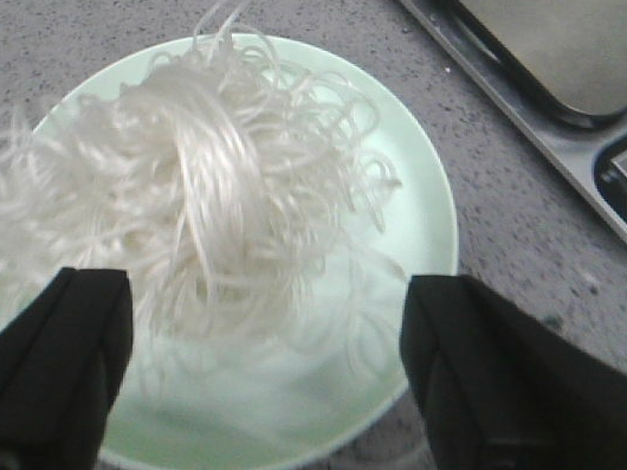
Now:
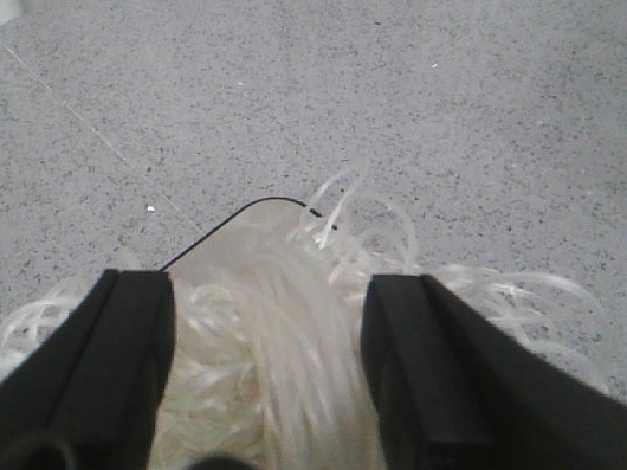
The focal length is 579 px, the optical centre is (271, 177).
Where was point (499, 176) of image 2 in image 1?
out of view
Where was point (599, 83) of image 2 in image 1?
out of view
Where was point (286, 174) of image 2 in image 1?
out of view
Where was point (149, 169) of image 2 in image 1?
out of view
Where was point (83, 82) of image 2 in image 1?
out of view
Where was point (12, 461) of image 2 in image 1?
on the gripper
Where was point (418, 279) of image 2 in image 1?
on the gripper
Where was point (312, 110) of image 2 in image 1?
out of view
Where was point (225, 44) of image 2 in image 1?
out of view
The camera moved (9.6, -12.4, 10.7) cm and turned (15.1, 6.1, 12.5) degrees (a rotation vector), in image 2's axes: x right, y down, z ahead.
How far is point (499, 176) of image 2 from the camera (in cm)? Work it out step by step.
In image 1: out of view, so can't triangulate
Depth by eye ≈ 30.2 cm
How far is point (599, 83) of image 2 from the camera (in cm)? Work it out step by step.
In image 1: out of view, so can't triangulate
Depth by eye ≈ 34.7 cm
